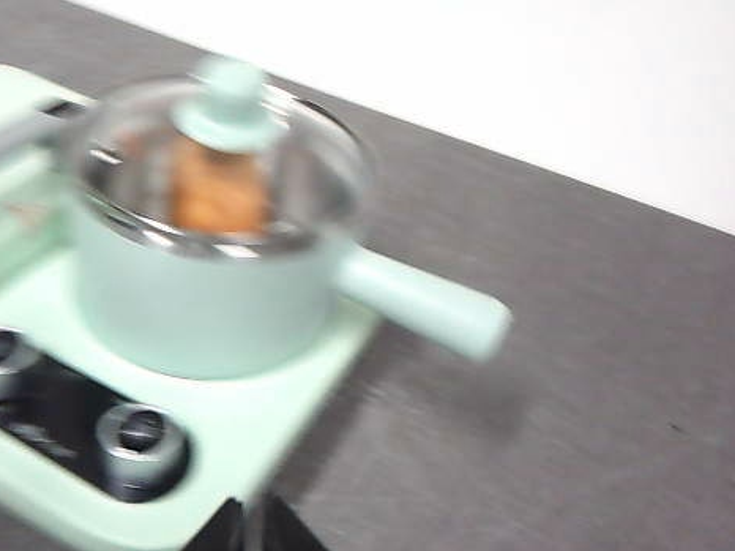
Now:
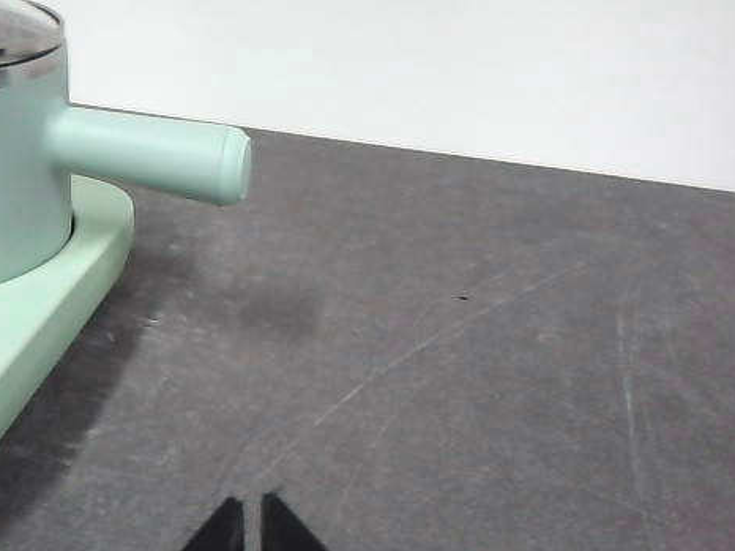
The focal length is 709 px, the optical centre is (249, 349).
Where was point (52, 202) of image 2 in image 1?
[322, 310]
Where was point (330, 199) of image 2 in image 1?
[571, 270]
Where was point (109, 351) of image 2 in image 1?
[333, 415]
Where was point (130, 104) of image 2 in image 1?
[397, 111]
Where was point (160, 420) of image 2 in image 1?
[364, 499]
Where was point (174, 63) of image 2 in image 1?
[450, 81]
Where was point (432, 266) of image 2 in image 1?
[656, 380]
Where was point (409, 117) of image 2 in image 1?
[684, 182]
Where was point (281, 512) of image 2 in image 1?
on the gripper
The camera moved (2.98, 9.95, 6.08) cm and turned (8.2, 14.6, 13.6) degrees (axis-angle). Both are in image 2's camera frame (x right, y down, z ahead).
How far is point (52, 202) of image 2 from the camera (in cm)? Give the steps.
Match in image 1: (322, 310)
Lens distortion: small
Corrected for the turn = (322, 310) rotated by (-8.2, -14.6, -13.6) degrees = (142, 417)
Disparity in y = 417 − 202 = 215 px
Pixels from centre = 417 − 349 = 68 px
Depth = (focal length × move down − pixels from centre × move ahead) / disparity = (709 × 9.95 − 68 × 6.08) / 215 = (7054.55 − 413.44) / 215 = 6641.11 / 215 = 30.9 cm
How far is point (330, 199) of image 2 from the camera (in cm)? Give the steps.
Match in image 1: (571, 270)
Lens distortion: small
Corrected for the turn = (571, 270) rotated by (-8.2, -14.6, -13.6) degrees = (358, 326)
Disparity in y = 326 − 199 = 127 px
Pixels from centre = 326 − 349 = -23 px
Depth = (focal length × move down − pixels from centre × move ahead) / disparity = (709 × 9.95 − (-23) × 6.08) / 127 = (7054.55 − (-139.84)) / 127 = 7194.39 / 127 = 56.6 cm
